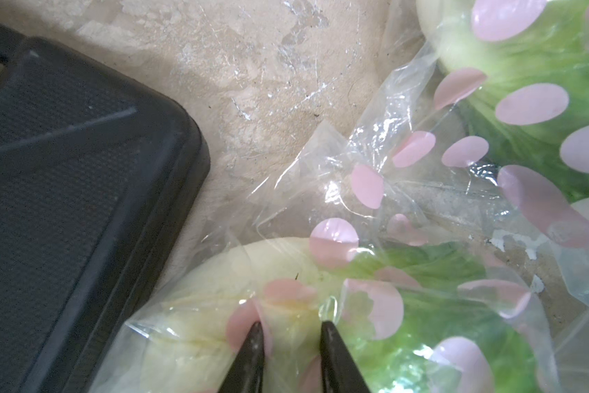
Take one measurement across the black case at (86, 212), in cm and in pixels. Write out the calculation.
Actual span: about 12.9 cm
Opposite edges: (86, 57), (86, 387)
Span in pixels = 387 - 57 = 330 px
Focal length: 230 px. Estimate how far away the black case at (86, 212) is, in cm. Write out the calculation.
Depth = focal length * actual span / span in pixels = 230 * 12.9 / 330 = 9.0 cm
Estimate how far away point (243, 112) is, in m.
0.17
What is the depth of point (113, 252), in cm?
9.0
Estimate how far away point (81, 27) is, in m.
0.15
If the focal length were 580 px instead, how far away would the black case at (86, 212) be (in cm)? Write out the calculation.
Depth = focal length * actual span / span in pixels = 580 * 12.9 / 330 = 22.7 cm
